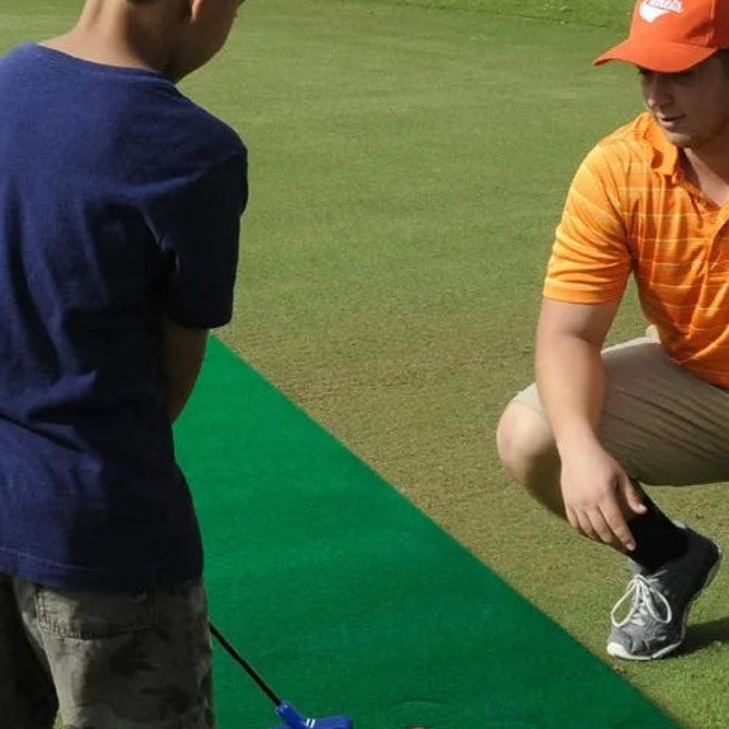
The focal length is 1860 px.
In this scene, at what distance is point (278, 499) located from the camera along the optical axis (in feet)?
17.0

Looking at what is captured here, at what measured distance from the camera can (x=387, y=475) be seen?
17.9 ft

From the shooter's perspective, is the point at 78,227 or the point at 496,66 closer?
the point at 78,227

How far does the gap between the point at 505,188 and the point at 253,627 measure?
510 cm

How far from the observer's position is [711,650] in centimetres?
431

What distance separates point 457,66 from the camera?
12.7 m

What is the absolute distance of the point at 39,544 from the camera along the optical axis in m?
2.56

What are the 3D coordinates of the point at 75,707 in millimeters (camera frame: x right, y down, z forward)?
(-410, 487, 2650)

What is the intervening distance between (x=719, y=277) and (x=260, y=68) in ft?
27.8

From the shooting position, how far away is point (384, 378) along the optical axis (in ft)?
21.0

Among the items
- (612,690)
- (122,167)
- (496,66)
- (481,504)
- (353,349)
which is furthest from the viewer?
(496,66)

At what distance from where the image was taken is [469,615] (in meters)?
4.43

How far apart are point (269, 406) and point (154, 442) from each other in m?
3.41

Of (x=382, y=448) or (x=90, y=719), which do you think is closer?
(x=90, y=719)

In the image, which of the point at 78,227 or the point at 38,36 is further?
the point at 38,36

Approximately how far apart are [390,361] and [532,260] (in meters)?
1.51

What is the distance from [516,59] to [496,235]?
4975 mm

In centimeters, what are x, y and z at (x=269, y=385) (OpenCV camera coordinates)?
(-32, 7, 629)

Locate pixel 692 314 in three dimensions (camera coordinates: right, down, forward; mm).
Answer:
(768, -116, 4337)

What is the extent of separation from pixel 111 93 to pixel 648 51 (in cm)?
179

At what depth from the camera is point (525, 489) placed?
15.8ft

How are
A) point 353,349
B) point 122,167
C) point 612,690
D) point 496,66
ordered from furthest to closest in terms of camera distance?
point 496,66 → point 353,349 → point 612,690 → point 122,167

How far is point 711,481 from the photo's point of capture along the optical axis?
4.57 m
